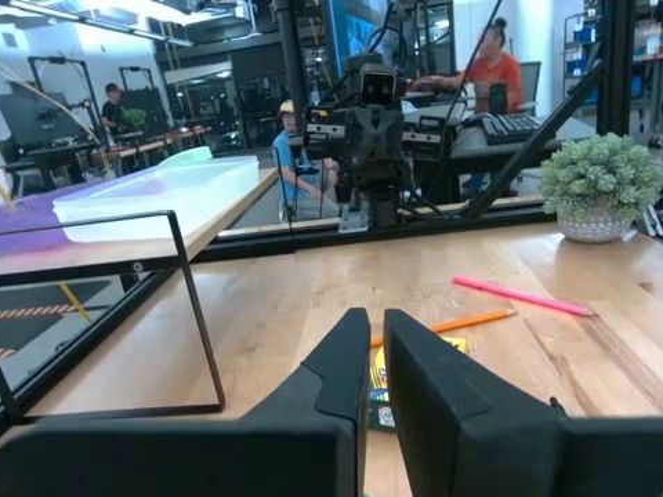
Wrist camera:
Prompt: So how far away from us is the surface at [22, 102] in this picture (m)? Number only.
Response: 4.01

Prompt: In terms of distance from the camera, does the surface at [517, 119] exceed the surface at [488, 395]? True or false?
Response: true

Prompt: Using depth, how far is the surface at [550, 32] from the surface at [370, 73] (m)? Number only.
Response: 5.53

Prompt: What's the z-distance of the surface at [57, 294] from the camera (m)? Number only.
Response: 3.25

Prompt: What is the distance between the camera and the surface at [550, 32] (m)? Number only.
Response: 5.02

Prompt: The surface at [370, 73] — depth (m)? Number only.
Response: 0.58

